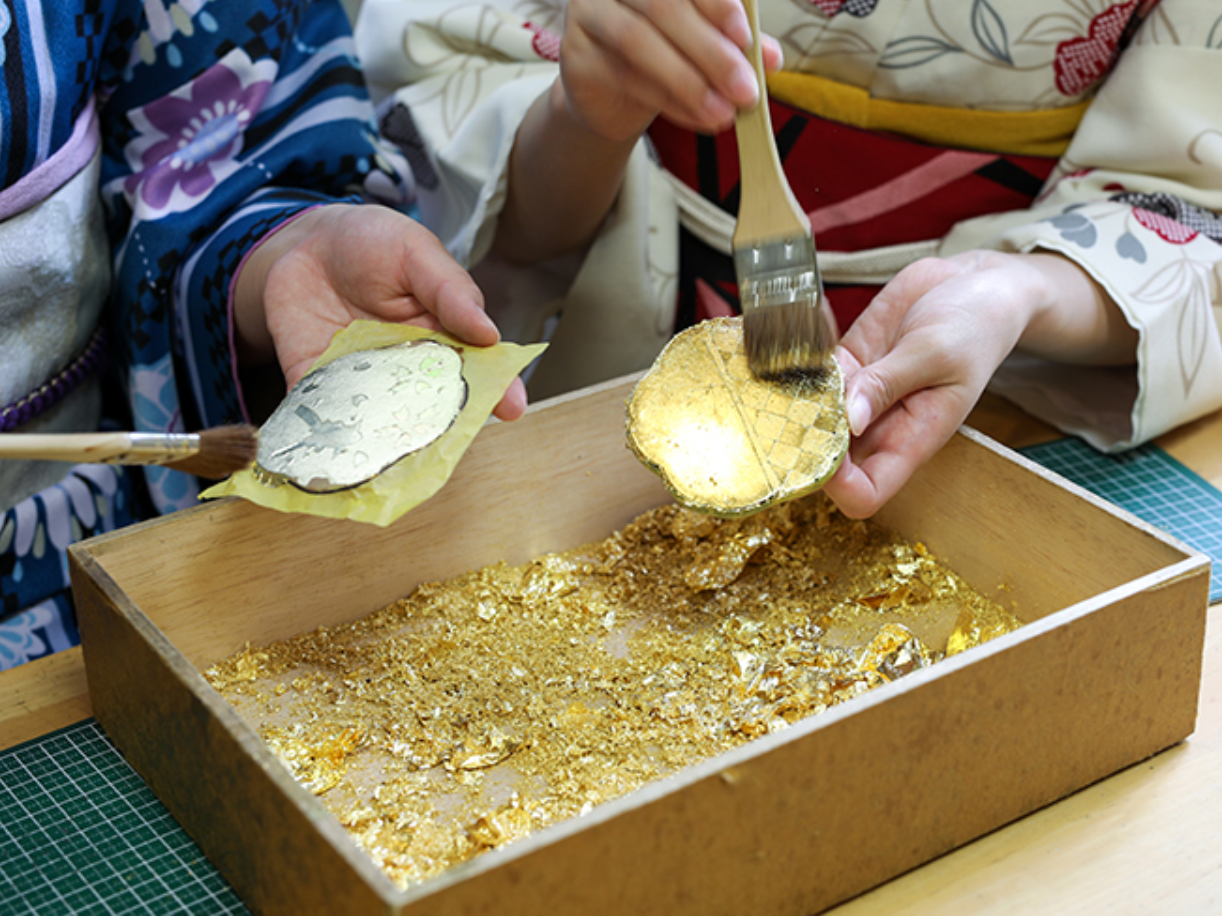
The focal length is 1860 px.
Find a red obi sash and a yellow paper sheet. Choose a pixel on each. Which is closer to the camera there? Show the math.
Red obi sash: at (840, 194), depth: about 94.4 cm
Yellow paper sheet: at (415, 464), depth: about 70.9 cm
Compare the depths: 70.9 < 94.4
Closer to the camera: yellow paper sheet
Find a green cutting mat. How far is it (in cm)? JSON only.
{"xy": [1185, 513], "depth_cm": 86.8}
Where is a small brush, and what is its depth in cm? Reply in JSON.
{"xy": [128, 449], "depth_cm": 64.1}
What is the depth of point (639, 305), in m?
0.97
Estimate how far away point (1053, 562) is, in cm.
75.5
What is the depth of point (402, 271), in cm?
78.5
